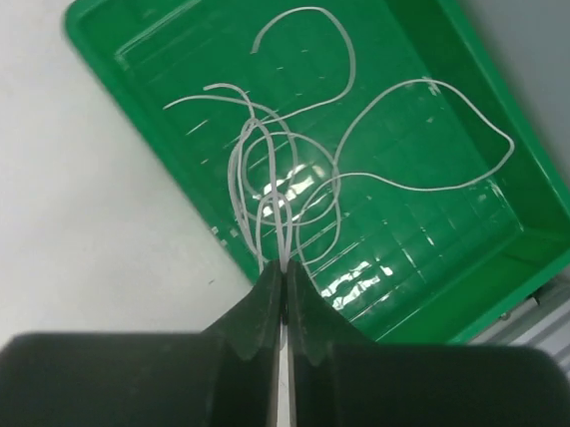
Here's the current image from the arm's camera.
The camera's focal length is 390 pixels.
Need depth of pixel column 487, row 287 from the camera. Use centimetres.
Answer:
33.6 cm.
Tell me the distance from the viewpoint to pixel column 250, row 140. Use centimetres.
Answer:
35.3 cm.
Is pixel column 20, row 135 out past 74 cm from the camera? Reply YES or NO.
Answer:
NO.
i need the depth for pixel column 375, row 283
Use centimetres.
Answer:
36.5 cm.
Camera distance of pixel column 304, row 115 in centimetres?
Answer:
36.3 cm.
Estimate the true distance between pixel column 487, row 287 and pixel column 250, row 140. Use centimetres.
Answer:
24.7 cm.
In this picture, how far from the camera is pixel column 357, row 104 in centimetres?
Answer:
37.0 cm.
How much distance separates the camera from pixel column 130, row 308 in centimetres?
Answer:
36.1 cm.
